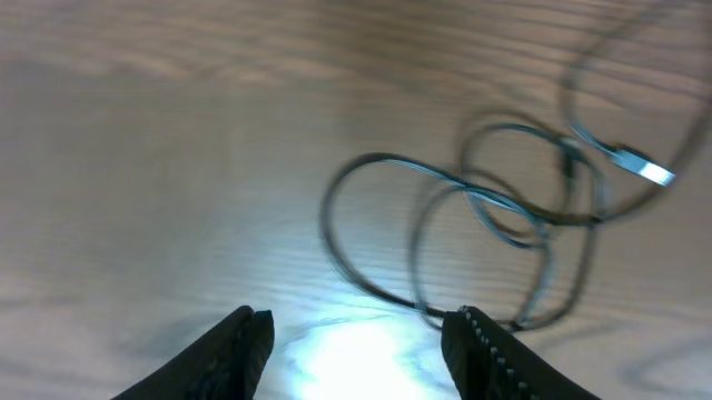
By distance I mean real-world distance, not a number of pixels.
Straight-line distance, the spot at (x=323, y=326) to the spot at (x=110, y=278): 18 cm.
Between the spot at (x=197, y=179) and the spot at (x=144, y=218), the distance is 5 cm.
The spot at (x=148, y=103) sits 28 cm from the camera.
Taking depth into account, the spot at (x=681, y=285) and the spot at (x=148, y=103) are 46 cm apart.
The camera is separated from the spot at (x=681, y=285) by 30 cm.
